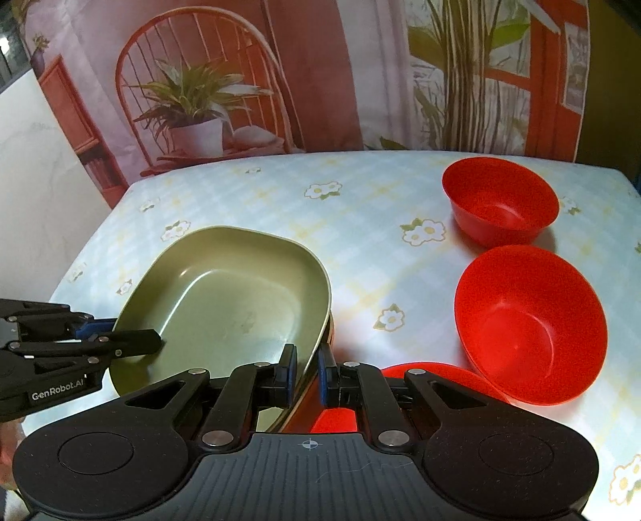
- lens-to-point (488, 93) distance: 0.322m
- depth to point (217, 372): 0.172m
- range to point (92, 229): 0.931m
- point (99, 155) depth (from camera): 0.656m
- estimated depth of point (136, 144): 0.610m
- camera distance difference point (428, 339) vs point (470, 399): 0.140m
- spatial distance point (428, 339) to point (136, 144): 0.760m
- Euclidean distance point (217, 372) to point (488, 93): 0.491m
